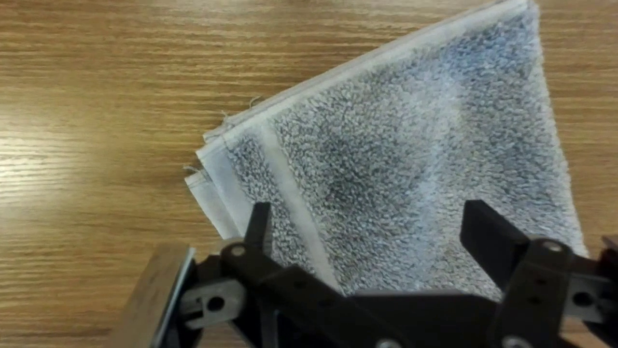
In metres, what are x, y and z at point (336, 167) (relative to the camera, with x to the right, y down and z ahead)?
(0.014, -0.004, 0.192)

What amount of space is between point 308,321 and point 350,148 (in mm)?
121

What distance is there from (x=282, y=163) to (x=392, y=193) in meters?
0.06

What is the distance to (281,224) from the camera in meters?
0.20

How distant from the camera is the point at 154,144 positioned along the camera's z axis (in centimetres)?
19.0

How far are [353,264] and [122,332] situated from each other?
0.474 ft

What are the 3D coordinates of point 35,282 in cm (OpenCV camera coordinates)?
(-16.3, 6.4, 21.0)

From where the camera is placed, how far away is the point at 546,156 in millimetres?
194

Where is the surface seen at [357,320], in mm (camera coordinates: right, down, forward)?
(11, 32, 79)

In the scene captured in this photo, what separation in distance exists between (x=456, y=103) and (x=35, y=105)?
218 millimetres

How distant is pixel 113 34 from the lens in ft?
0.57

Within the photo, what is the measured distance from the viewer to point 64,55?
0.584ft

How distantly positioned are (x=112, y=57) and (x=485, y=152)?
20.1 centimetres

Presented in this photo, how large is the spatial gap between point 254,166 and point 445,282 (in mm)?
134

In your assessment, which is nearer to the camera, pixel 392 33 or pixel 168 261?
pixel 168 261

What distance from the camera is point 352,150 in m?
0.19

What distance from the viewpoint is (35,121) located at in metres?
0.19

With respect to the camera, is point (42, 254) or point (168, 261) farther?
point (42, 254)

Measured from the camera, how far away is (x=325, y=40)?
17.8 cm

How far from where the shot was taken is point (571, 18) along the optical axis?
17.7 centimetres
